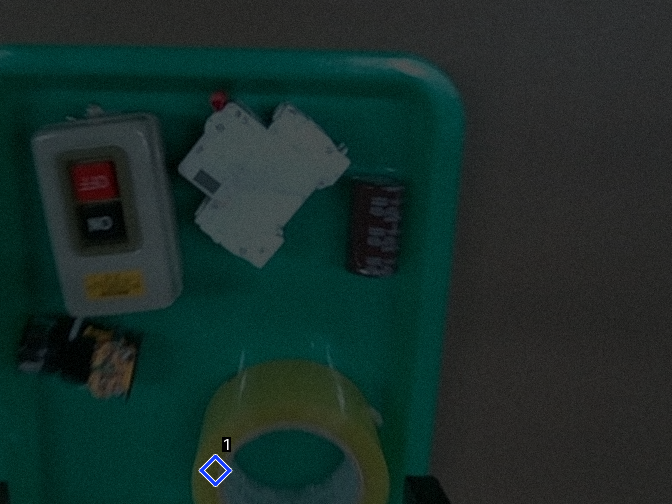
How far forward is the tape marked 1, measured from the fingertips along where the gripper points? That'd be 7.8 in.
